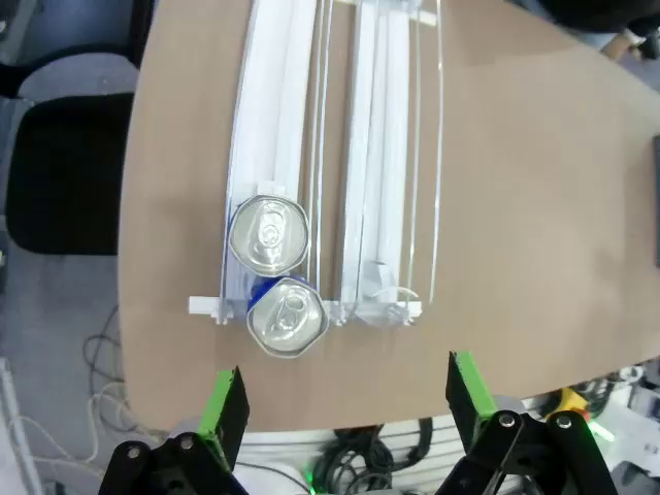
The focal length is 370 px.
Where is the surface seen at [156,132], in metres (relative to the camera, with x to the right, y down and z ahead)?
(-0.175, -0.121, 0.334)

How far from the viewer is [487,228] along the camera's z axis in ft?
1.424

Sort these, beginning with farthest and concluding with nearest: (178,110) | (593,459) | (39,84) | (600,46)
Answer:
(39,84), (600,46), (178,110), (593,459)

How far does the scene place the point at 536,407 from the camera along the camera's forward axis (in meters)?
0.654

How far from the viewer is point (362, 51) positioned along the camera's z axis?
1.237ft

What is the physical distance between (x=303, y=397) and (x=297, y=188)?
224mm

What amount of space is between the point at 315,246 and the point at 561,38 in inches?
21.09

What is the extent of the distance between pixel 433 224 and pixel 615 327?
0.434m

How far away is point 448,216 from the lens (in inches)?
16.49

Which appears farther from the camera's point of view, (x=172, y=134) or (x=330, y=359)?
(x=330, y=359)

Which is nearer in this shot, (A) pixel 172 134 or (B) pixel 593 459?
(B) pixel 593 459

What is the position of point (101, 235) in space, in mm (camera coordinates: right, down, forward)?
(-537, -42, 765)

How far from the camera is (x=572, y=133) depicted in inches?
18.50

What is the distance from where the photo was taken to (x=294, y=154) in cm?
36.6

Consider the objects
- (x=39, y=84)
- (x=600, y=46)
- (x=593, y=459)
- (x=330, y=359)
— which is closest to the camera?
(x=593, y=459)

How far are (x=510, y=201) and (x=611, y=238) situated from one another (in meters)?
0.248

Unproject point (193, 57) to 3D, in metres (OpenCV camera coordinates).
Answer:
(-0.144, -0.205, 0.337)

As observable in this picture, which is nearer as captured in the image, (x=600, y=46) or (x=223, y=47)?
(x=223, y=47)

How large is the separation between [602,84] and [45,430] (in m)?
2.018

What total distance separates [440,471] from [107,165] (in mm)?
966

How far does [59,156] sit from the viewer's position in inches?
27.94

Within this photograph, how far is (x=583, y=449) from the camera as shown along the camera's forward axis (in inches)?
2.83

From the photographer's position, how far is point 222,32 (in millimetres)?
342
